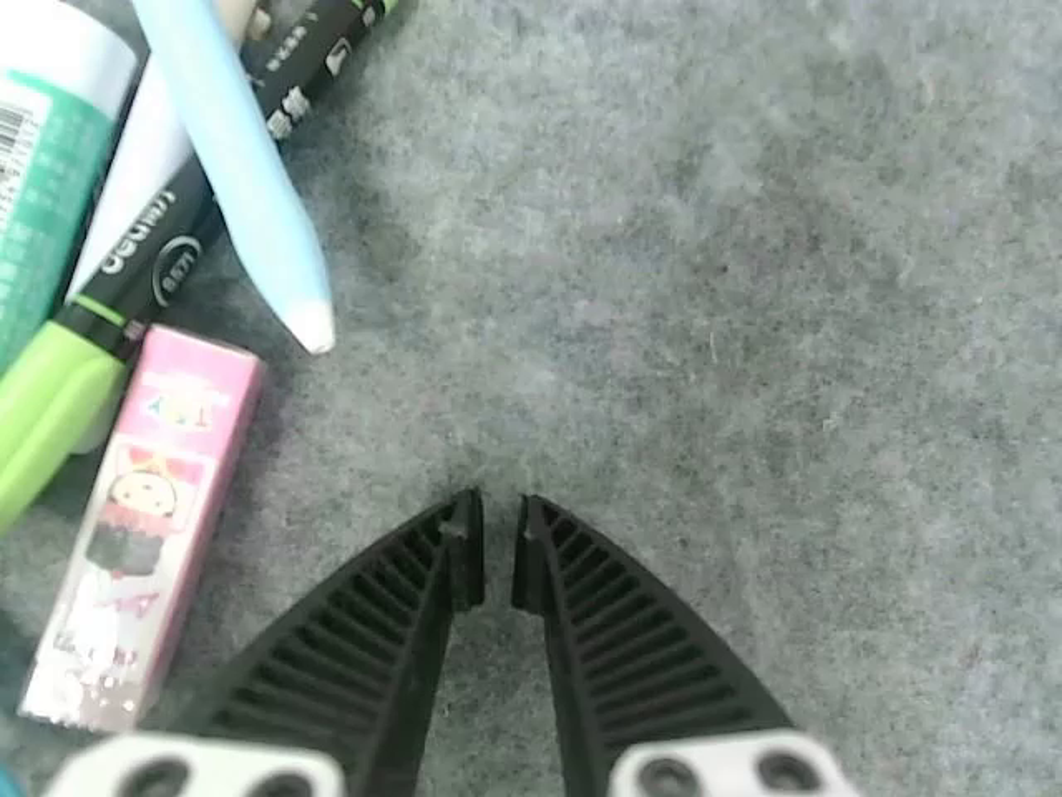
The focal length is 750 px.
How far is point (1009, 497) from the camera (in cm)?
15.4
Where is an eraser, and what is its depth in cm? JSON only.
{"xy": [141, 515], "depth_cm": 11.6}
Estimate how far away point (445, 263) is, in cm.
13.9
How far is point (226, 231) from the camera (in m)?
0.13
